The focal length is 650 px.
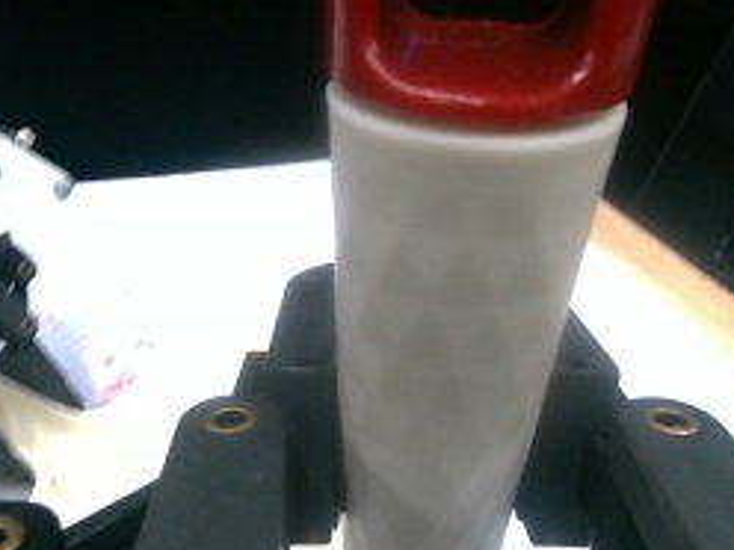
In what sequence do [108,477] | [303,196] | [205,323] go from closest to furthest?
[108,477] → [205,323] → [303,196]

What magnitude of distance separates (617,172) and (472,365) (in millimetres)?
1473

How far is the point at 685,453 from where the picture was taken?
6.6 centimetres

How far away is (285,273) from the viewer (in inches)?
14.94

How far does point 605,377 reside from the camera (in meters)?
0.077

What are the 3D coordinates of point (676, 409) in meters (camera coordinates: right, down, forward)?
(0.036, 0.016, 0.074)

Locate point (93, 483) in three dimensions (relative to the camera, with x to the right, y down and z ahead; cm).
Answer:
(-10.7, 8.1, 24.6)

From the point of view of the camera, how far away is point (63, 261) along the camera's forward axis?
0.353 metres

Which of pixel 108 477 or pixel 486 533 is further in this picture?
pixel 108 477

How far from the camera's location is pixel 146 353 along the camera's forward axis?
30.8 centimetres

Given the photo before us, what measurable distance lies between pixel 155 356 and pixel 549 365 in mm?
269

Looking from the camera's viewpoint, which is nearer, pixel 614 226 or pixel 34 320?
pixel 34 320

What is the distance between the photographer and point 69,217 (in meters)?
0.387

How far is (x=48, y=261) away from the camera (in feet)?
1.151

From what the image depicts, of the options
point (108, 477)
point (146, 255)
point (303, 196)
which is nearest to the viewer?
point (108, 477)

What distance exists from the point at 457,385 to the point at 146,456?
230 mm

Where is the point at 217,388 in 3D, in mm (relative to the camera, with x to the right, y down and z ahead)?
(-70, 53, 299)

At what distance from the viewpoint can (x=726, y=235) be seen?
1.641m

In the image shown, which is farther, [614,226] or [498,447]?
[614,226]

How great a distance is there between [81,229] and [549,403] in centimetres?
36.0

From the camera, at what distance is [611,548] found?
0.072 metres

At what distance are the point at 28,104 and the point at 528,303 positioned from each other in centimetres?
92.9

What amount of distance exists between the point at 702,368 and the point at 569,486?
34.1cm
